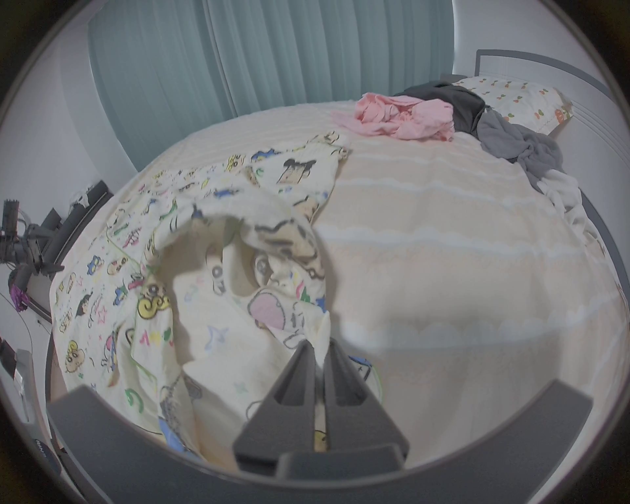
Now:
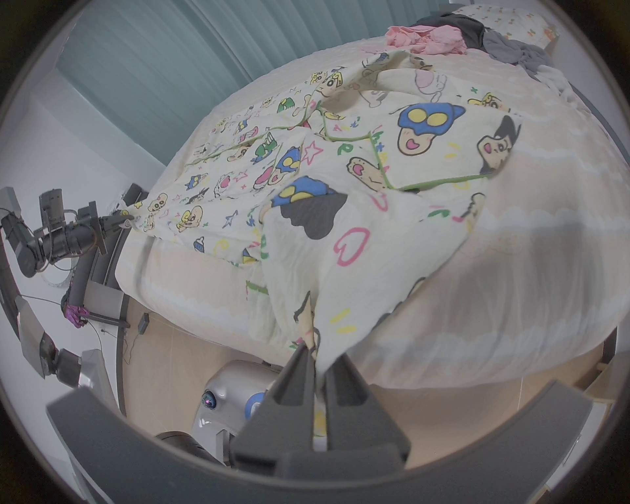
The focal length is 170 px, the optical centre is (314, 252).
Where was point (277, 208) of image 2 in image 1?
moved
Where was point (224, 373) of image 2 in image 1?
out of view
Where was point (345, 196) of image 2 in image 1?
moved
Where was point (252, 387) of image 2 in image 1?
out of view
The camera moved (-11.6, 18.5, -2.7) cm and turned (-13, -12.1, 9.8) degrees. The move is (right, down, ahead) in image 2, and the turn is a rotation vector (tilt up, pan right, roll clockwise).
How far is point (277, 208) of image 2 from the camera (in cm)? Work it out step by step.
Match in image 1: it moved, so can't triangulate
Depth by eye ≈ 9.6 cm
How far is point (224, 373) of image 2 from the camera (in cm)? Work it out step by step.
Match in image 1: out of view, so can't triangulate
Depth by eye ≈ 30.5 cm
